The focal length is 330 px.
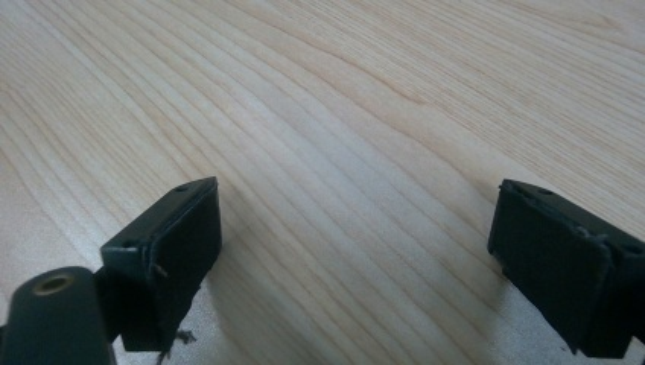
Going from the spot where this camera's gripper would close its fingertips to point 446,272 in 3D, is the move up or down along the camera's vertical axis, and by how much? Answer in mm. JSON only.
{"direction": "down", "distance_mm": 21}

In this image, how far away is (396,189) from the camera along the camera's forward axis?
0.111 m

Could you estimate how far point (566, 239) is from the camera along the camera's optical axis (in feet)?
0.209

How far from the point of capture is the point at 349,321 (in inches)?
3.67

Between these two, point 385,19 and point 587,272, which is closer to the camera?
point 587,272

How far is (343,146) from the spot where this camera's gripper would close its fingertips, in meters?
0.020

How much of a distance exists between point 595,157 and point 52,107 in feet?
0.667

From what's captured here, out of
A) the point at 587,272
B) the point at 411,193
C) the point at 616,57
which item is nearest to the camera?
the point at 587,272

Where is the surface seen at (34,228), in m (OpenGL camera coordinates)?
(-0.092, -0.015, -0.105)

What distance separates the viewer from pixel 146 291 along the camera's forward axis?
61 mm

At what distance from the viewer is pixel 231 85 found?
132mm

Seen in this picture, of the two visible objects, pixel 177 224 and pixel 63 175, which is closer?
pixel 177 224

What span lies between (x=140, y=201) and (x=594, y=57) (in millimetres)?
188

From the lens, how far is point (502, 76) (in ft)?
0.439

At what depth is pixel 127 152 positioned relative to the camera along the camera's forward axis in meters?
0.118

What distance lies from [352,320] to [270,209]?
1.67 inches

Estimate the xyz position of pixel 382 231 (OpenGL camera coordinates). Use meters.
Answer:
(0.019, -0.016, -0.105)

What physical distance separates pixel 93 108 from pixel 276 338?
11.0cm

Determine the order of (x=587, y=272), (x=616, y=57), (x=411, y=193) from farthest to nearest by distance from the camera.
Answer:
(x=616, y=57), (x=411, y=193), (x=587, y=272)

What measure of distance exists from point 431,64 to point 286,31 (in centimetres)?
6.4

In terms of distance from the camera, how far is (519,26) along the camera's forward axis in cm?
14.7

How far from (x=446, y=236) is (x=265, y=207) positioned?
5.9cm

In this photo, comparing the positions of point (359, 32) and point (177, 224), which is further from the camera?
point (359, 32)

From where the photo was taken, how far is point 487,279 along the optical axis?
98 mm

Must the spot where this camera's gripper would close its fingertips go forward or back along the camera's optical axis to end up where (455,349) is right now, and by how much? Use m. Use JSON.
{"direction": "back", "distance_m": 0.022}

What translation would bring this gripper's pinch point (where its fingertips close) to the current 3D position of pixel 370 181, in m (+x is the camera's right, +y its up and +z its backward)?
(0.008, 0.007, 0.000)

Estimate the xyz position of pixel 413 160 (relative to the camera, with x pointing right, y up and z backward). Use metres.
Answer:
(0.032, 0.008, -0.116)
